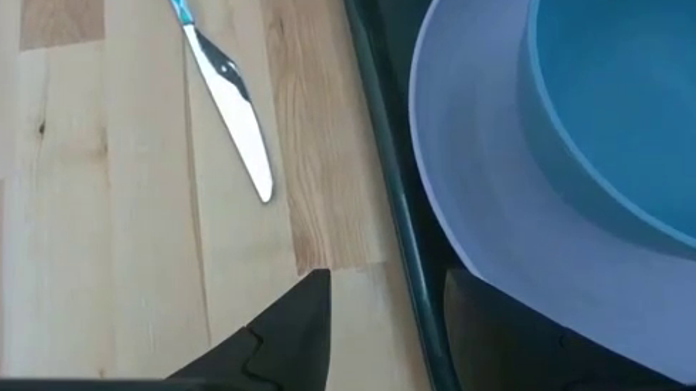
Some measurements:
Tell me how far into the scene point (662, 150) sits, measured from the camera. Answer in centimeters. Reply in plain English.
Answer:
The depth is 23 centimetres.
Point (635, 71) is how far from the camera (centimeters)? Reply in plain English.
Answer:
24 centimetres from the camera.
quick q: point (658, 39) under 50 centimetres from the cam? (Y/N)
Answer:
Y
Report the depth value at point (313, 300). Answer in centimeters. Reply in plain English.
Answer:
That's 9 centimetres.
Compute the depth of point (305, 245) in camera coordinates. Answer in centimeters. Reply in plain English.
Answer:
The depth is 23 centimetres.
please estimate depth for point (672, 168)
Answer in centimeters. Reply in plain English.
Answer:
The depth is 23 centimetres.
